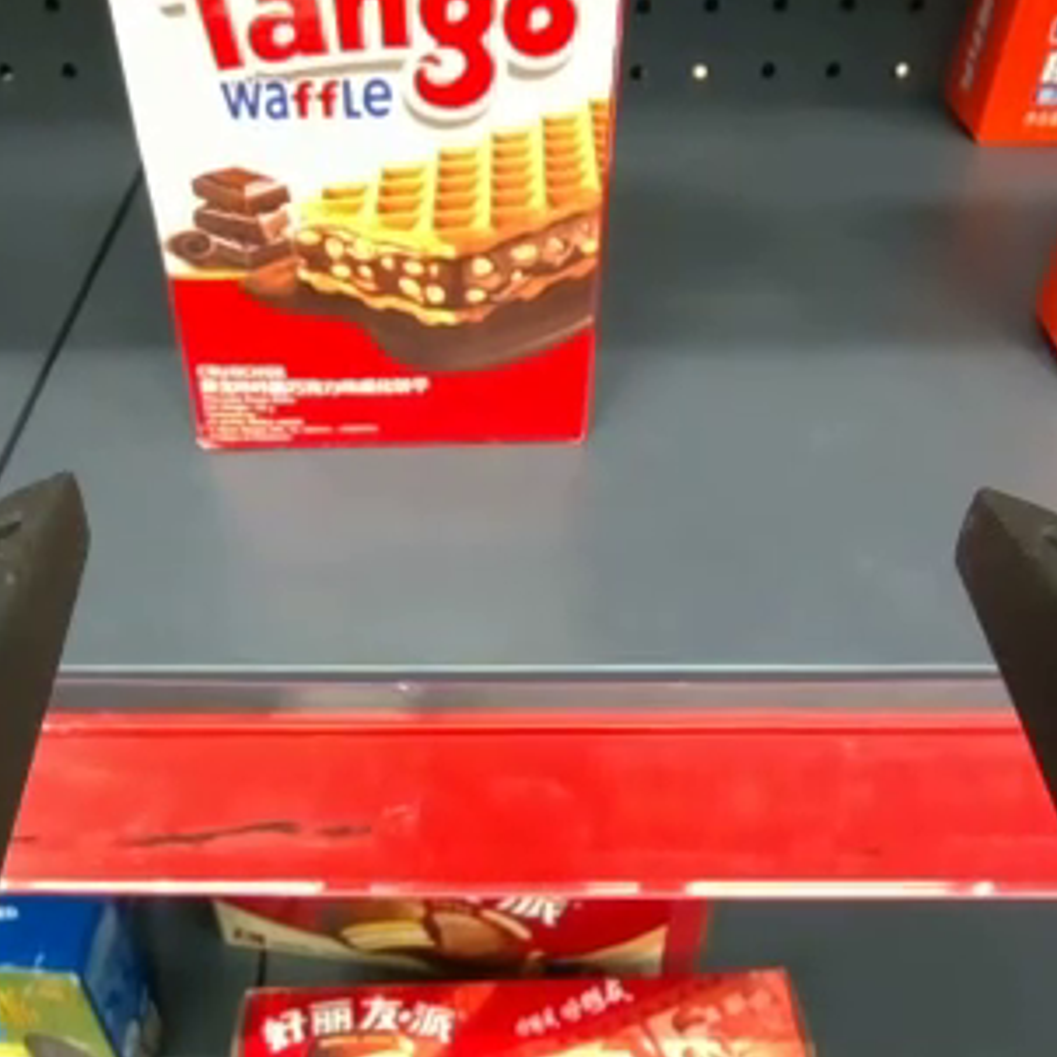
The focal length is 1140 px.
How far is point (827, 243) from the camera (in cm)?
36.9
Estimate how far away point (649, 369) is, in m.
0.315
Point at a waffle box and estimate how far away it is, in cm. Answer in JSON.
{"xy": [365, 61], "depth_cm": 23.5}
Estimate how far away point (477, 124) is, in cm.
24.2
